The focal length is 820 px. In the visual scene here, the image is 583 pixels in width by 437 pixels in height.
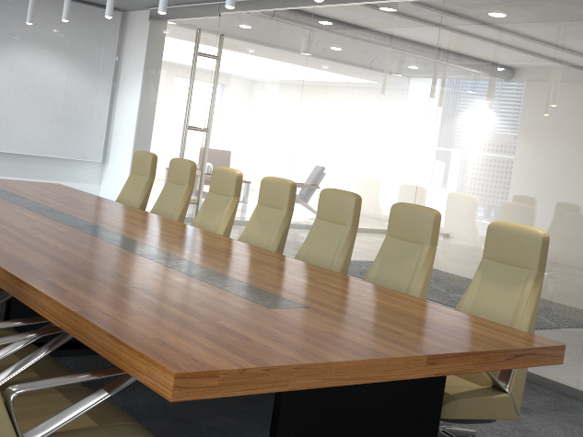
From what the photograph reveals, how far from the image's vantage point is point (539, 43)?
7.11m

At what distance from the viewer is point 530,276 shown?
16.7ft

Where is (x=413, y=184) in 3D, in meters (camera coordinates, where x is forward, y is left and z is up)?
(8.17, -1.21, 0.34)

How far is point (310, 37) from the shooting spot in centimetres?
951

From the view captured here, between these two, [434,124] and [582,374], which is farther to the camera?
[434,124]

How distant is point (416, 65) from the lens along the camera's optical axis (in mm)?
8199

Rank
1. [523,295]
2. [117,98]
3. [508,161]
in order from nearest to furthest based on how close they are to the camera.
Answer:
[523,295] → [508,161] → [117,98]

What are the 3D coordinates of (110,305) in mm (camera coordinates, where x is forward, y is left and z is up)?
(3589, 792, -382)

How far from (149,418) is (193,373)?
2.20 meters

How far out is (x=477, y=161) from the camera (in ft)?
24.8

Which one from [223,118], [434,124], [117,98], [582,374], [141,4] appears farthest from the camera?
[117,98]

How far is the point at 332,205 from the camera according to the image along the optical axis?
641cm

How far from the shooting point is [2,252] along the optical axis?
447 cm

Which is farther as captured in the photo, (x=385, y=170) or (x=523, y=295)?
(x=385, y=170)

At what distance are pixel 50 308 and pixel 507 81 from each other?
200 inches

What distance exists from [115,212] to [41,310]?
11.6ft

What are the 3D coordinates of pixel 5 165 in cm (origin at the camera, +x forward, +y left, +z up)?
(1254, 445, 83)

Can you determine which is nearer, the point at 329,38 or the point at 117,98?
the point at 329,38

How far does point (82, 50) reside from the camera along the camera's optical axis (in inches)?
503

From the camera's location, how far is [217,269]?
16.3 feet

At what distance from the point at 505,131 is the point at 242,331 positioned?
4588 mm

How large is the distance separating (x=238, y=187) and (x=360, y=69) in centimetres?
226

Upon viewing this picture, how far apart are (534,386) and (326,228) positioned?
221 cm
